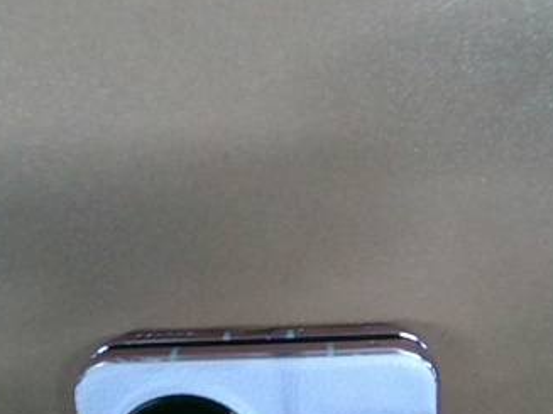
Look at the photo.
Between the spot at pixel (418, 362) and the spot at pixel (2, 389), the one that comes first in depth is the spot at pixel (418, 362).
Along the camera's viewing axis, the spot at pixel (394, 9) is 13.0 centimeters out.
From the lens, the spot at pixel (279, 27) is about 13.2 centimeters away.
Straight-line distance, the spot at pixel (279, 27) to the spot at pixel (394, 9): 2.3 centimeters.
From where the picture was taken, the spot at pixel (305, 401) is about 12.3 centimeters away.
